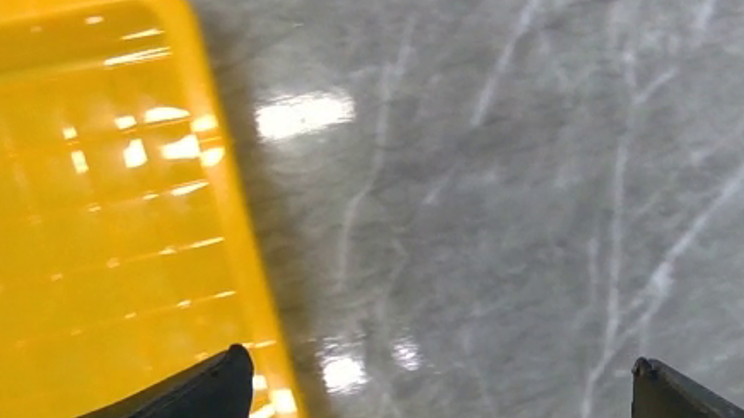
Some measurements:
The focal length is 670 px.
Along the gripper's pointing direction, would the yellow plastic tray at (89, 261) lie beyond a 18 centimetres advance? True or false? false
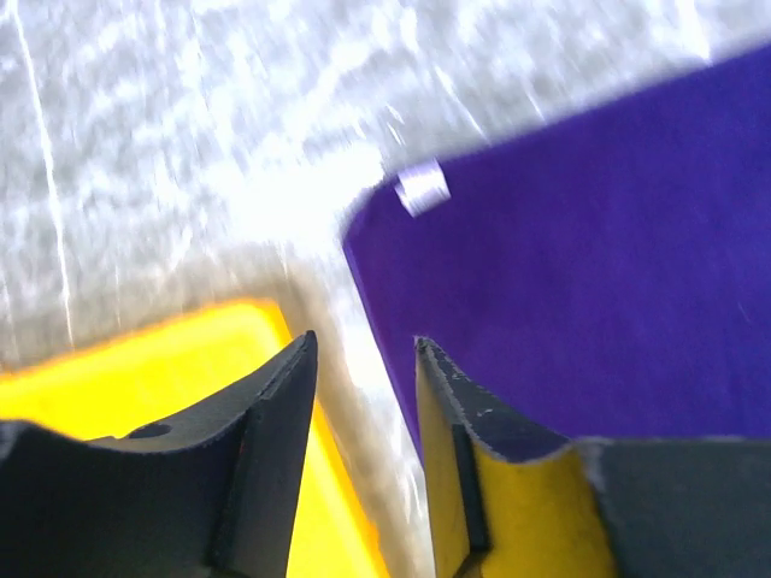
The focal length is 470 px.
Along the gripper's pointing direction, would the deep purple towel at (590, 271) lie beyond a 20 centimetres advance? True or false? false
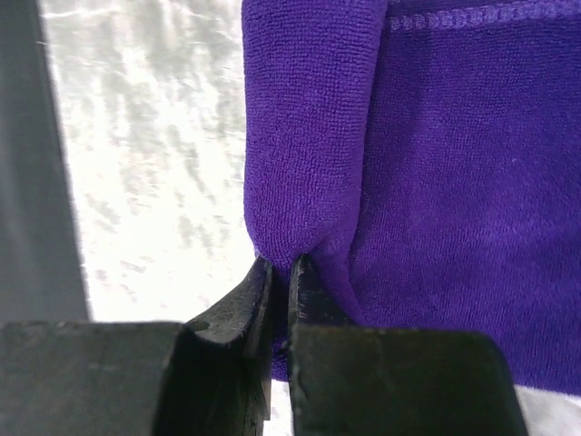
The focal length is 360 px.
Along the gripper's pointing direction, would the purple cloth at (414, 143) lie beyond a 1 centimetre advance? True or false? true
